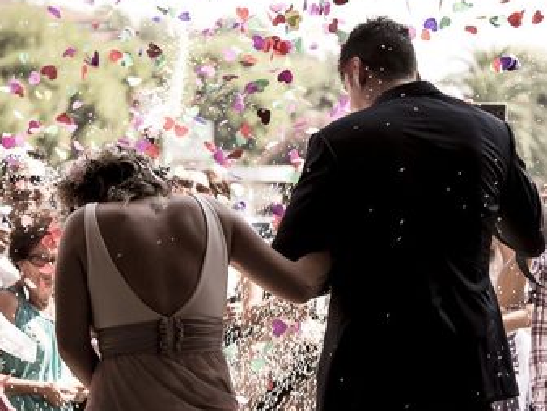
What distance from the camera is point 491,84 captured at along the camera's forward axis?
6506 centimetres

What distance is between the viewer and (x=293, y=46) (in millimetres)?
6675

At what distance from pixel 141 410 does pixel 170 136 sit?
3201 mm

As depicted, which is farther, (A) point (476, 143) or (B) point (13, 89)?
(B) point (13, 89)

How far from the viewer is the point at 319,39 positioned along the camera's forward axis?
6508 millimetres

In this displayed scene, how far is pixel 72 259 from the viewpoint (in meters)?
3.93

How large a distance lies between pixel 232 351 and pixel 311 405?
667 millimetres

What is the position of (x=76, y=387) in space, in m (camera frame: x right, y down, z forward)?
(-0.82, 0.76, 5.97)

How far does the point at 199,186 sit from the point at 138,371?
2475 mm

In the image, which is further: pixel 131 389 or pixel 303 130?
pixel 303 130

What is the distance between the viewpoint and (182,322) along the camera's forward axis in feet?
12.9

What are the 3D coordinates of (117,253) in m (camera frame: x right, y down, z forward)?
(-0.43, 0.13, 3.93)

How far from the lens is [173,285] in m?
3.97

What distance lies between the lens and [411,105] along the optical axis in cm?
413

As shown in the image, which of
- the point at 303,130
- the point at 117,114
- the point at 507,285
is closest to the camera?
the point at 507,285

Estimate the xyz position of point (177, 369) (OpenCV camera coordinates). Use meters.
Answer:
(-0.27, 0.45, 3.93)

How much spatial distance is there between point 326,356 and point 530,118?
68056 millimetres

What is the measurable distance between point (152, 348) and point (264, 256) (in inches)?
16.1

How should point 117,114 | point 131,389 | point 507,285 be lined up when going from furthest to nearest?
1. point 117,114
2. point 507,285
3. point 131,389

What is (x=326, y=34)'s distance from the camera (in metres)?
6.49

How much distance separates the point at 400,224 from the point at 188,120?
3.23 metres

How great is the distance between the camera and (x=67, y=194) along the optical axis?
4.16 metres

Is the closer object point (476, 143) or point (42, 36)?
point (476, 143)
